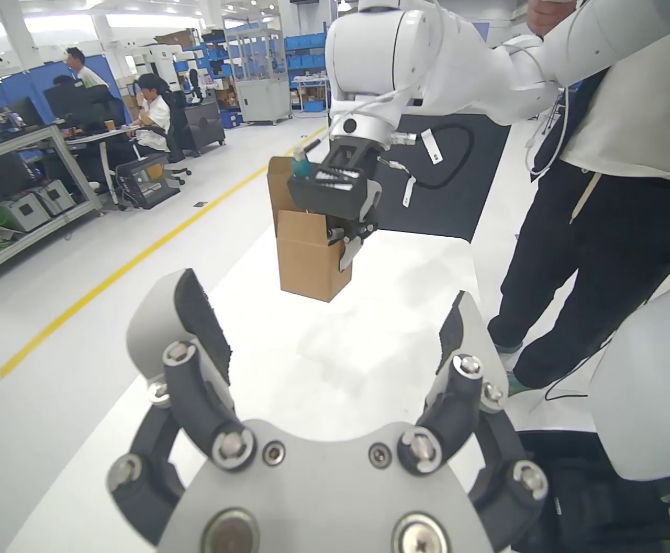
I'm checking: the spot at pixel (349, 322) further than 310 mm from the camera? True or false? True.
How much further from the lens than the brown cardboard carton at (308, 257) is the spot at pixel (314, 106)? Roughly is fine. 5647 mm.
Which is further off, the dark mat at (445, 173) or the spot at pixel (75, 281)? The spot at pixel (75, 281).
